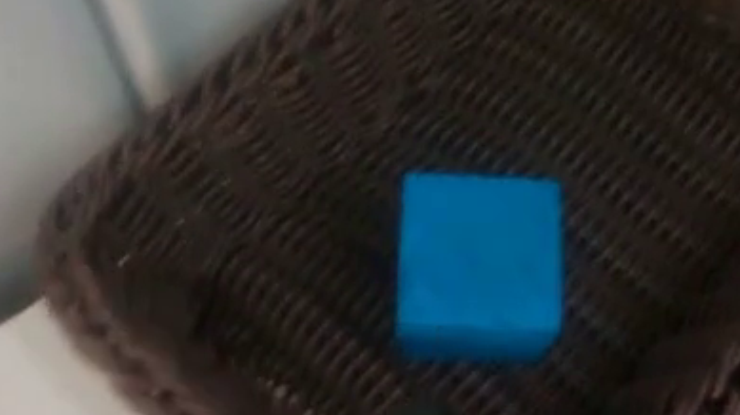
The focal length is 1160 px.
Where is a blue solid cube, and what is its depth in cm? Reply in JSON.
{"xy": [478, 275], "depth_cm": 35.1}
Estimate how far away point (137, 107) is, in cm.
40.4
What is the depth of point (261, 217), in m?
0.411
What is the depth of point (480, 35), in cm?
44.7
